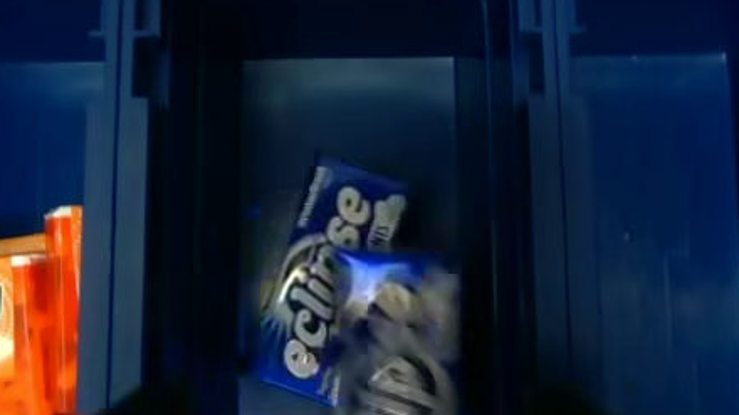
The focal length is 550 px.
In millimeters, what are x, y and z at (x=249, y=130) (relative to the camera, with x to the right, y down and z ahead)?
(-44, -28, 202)

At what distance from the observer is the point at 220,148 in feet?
0.580

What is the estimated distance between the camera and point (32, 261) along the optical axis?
17.0 cm

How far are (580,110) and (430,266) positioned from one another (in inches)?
2.42

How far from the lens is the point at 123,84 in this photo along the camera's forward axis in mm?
125

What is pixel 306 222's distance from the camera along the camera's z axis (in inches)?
7.09

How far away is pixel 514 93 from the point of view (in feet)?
0.430

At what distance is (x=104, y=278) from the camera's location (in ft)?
0.392

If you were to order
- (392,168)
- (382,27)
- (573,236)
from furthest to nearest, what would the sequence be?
(392,168), (382,27), (573,236)

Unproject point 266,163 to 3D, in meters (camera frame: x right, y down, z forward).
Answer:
(-0.038, -0.016, 0.201)

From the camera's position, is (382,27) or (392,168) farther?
(392,168)

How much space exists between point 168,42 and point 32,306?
0.096 meters

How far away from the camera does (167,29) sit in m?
0.134

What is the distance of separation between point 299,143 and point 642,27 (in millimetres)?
124

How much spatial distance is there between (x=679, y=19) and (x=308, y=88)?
0.128 m

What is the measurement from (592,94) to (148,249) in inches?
6.47

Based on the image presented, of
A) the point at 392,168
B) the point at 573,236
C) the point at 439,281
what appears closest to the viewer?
the point at 573,236

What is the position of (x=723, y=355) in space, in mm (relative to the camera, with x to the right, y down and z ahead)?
(126, 53, 196)

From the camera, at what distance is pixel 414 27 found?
0.593 ft

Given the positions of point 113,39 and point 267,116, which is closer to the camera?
point 113,39

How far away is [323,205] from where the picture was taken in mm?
181
